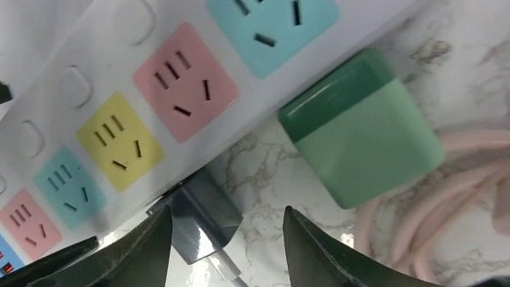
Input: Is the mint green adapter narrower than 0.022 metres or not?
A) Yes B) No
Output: B
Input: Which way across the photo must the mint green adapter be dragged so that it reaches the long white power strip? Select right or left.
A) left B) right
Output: A
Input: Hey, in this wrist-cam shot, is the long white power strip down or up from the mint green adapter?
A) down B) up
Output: B
